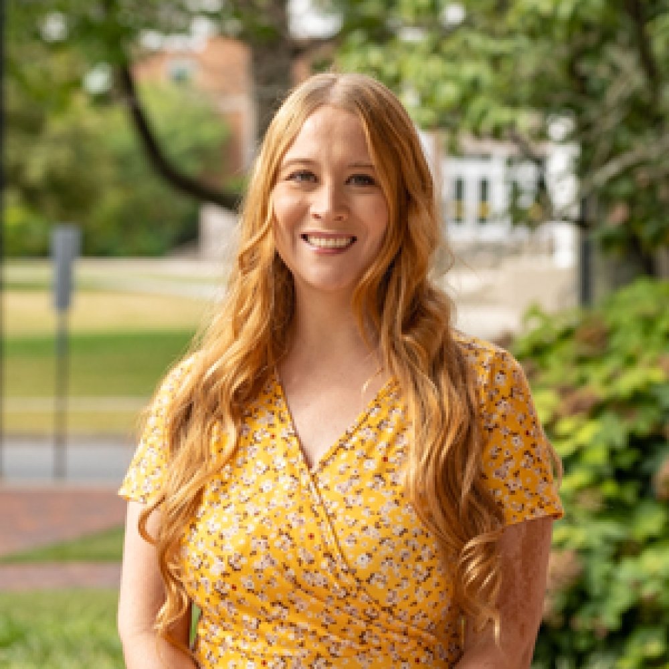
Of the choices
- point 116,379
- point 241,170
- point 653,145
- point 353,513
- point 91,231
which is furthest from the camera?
point 91,231

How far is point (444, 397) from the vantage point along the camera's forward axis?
2.38 metres

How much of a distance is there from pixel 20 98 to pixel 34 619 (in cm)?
5044

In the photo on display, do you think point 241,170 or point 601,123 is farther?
point 601,123

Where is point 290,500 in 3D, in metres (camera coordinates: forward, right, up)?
(2.37, -0.07, -0.28)

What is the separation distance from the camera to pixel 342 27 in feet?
39.9

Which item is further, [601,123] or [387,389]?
[601,123]

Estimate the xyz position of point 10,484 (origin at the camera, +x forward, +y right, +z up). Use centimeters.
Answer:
(1413, -323, -150)

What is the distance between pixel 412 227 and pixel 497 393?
33 cm

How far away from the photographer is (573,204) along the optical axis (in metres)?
7.84

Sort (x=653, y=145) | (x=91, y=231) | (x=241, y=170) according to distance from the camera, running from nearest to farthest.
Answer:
(x=241, y=170) < (x=653, y=145) < (x=91, y=231)

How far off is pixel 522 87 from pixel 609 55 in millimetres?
657

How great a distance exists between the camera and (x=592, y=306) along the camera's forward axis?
317 inches

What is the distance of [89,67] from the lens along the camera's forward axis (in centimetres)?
1357

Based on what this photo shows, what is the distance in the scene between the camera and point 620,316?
234 inches

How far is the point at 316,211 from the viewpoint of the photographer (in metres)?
2.45

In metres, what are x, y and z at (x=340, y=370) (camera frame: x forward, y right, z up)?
(2.53, 0.01, -0.06)

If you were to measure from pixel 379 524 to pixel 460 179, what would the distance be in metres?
12.0

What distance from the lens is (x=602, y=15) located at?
6777mm

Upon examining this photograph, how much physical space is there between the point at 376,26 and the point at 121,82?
4.52 metres

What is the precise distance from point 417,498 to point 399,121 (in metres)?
0.64

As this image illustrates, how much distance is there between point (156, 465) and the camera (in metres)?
2.54

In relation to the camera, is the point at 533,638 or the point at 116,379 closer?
the point at 533,638
